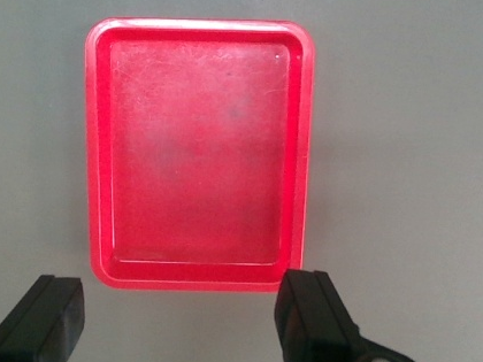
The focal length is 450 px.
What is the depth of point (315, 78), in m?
0.544
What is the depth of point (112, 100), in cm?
55.0
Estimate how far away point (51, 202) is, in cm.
57.5
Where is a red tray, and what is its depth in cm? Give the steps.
Position in the image: (200, 104)
Edges: (194, 290), (200, 21)
Size in pixels = √((200 - 194)² + (290 - 21)²) = 269 px
Physical size ≈ 33.2 cm
Depth = focal length · physical size / size in pixels = 450 · 33.2 / 269 = 55.5 cm
